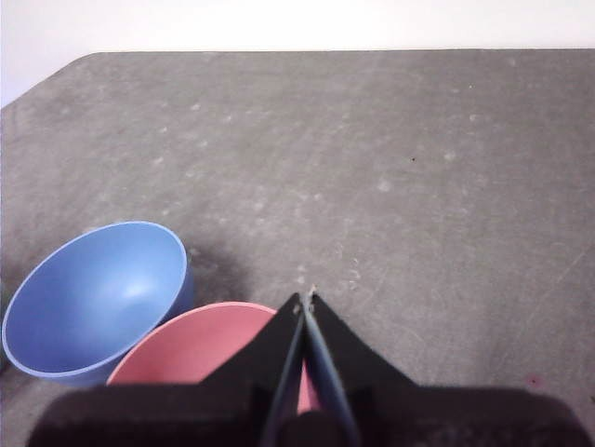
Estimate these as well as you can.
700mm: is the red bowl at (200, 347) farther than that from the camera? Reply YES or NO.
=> NO
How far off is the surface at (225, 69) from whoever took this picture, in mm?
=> Close to 767mm.
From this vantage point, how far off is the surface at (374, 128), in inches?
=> Looks like 21.8in.
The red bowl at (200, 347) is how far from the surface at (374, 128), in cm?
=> It's about 36.4cm.
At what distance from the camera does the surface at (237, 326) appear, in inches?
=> Somewhere near 12.3in.
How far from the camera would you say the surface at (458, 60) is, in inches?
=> 25.4in or so.
